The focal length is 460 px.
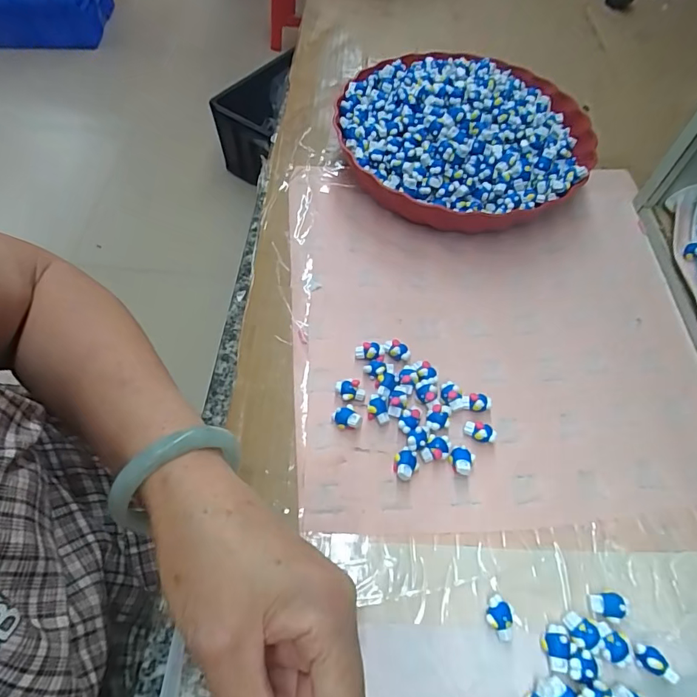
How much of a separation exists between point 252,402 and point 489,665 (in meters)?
0.215

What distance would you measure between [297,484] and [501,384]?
170 mm

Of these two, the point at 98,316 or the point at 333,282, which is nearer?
the point at 98,316

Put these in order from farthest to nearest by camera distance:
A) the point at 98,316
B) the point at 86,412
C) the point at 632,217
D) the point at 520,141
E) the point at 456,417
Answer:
the point at 632,217 > the point at 520,141 > the point at 456,417 > the point at 98,316 > the point at 86,412

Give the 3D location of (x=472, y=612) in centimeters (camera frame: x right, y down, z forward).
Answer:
(7.2, 15.3, 26.5)

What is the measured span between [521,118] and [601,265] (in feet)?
0.511

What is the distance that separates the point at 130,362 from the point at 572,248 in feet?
1.275

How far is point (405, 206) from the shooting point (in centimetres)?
39.4

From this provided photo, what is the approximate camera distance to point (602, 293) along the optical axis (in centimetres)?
40.4

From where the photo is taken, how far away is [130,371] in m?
0.260

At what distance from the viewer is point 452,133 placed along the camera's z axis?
0.398 meters

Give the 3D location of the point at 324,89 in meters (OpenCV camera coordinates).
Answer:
(-0.029, -0.315, 0.554)

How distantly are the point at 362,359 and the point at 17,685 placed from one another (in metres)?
0.251

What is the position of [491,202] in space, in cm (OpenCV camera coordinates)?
(12.7, -12.9, 40.4)

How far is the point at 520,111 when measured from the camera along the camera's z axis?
0.427m

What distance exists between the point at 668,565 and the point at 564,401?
119mm

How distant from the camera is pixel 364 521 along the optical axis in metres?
0.290

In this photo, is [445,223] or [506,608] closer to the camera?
[506,608]

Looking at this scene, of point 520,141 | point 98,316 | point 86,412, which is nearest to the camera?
point 86,412

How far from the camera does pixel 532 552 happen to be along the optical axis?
286mm

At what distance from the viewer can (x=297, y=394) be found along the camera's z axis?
33.3 centimetres

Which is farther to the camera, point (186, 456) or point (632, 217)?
point (632, 217)

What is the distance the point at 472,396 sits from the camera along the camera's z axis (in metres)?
0.329
